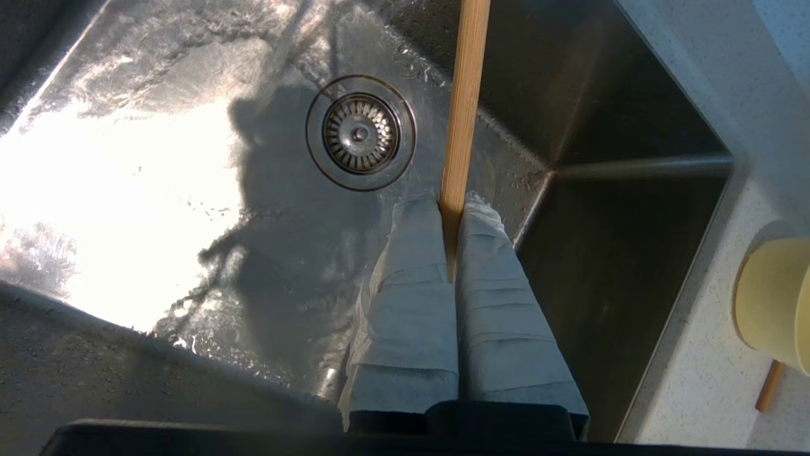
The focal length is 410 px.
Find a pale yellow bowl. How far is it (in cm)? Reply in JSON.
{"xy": [774, 297], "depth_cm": 31.8}
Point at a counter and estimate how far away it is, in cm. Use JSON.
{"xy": [702, 373], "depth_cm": 33.9}
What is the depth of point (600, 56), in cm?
31.9
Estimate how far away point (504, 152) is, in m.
0.486
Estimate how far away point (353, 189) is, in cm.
42.1
